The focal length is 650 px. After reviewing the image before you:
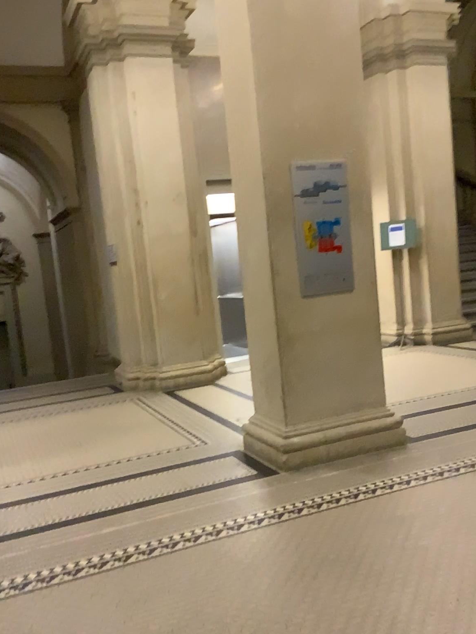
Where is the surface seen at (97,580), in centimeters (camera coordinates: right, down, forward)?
(-67, 126, 309)

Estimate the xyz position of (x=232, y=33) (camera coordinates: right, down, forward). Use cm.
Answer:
(-4, -186, 431)

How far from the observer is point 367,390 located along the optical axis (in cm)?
474

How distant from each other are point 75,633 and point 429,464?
2535 mm

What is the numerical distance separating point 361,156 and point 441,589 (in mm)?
3016

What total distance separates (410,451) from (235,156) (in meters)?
2.39

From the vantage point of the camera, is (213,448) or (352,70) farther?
(213,448)

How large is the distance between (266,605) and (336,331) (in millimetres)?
2278

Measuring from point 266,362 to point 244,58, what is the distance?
204cm

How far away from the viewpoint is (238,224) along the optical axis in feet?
15.5

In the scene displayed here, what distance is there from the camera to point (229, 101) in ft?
14.6

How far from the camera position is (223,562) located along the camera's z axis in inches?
124

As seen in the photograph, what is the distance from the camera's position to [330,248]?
4.58 metres

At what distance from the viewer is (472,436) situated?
4.71 metres

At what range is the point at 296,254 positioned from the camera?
4.47 metres

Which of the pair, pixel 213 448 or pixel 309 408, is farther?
pixel 213 448

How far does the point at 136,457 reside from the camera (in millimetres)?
4902

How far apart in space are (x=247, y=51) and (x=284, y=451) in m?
2.69

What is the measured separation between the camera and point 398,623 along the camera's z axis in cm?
248

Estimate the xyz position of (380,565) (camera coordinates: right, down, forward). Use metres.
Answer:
(0.65, 1.14, 2.97)
